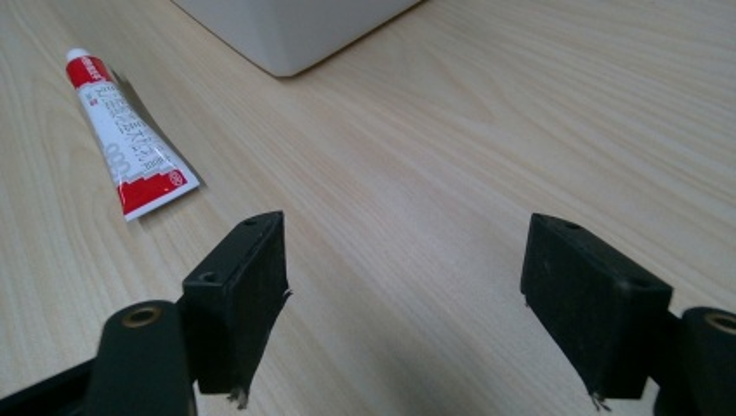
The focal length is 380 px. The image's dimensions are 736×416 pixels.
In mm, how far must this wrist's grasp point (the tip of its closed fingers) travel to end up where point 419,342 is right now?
49

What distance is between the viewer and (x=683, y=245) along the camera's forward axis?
0.148m

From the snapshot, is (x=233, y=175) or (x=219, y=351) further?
(x=233, y=175)

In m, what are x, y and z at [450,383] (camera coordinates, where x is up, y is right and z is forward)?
(-0.060, 0.028, 0.127)

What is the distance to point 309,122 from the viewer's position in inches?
7.89

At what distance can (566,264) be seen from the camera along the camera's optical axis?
82 millimetres

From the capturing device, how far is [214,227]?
0.169 m

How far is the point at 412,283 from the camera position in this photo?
14.8 cm

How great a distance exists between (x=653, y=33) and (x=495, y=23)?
9.0 cm

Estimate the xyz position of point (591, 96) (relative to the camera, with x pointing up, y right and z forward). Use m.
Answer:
(0.058, 0.117, 0.196)

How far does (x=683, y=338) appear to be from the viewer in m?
0.062

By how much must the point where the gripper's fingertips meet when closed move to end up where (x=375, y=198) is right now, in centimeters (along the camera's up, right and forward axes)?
(1.1, -0.5, 5.8)

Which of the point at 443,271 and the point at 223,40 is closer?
the point at 443,271

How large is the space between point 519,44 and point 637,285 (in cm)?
19.8

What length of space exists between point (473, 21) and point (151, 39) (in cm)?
21.6

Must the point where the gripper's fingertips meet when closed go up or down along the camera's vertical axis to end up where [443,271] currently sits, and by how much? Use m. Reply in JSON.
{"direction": "down", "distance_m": 0.019}

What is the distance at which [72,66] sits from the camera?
0.209 metres

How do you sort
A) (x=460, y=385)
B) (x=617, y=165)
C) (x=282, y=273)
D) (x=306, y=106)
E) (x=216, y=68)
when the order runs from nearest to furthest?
(x=282, y=273)
(x=460, y=385)
(x=617, y=165)
(x=306, y=106)
(x=216, y=68)

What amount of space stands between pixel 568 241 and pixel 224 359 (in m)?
0.074

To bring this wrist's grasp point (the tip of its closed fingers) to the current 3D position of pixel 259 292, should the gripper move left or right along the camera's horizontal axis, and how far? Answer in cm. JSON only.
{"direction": "left", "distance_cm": 3.2}

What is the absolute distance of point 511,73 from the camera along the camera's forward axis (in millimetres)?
210

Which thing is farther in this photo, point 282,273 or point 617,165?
point 617,165

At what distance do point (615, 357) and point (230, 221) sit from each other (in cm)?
14.9

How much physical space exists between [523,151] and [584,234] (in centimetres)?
10.4

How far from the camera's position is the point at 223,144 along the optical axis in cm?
19.6

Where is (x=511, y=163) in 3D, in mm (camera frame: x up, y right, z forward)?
(21, 67, 176)

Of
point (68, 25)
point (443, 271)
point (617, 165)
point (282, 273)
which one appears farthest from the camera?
point (68, 25)
